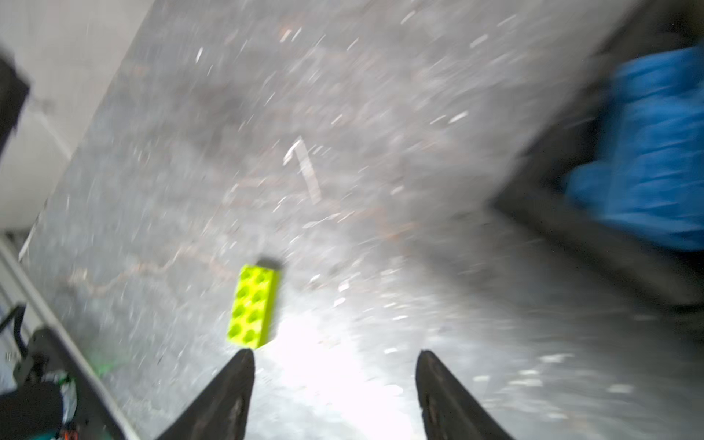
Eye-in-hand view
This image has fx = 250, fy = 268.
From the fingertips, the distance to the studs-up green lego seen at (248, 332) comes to fifteen centimetres.
